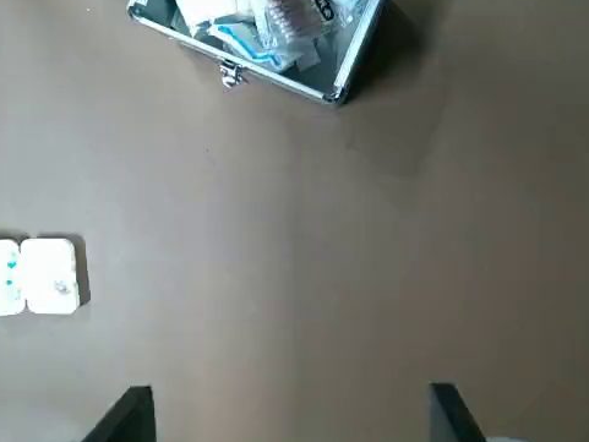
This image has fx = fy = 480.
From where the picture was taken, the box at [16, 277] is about 71cm away.
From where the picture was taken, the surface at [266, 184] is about 65cm away.
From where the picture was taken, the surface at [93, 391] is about 74cm away.
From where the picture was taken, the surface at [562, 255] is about 61cm away.
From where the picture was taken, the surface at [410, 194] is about 62cm away.
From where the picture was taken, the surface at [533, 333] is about 63cm away.
